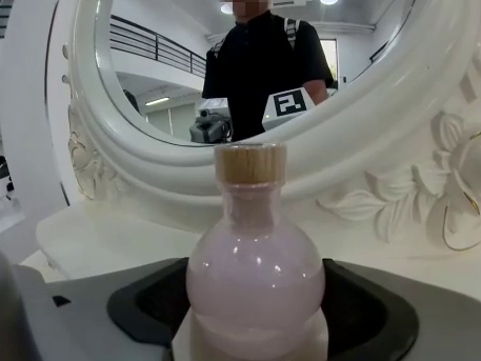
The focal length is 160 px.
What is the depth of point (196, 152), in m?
0.124
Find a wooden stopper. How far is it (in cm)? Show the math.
Position in the image: (248, 164)
Edges: (250, 144), (250, 184)
Apparent size = 184 − 144 = 40 px
True size ≈ 1.4 cm
Distance from the camera = focal length × true size ÷ apparent size = 160 × 1.4 ÷ 40 = 5.6 cm
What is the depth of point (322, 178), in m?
0.095
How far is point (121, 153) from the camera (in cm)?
13.8
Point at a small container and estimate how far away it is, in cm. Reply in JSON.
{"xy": [256, 280], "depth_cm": 5.3}
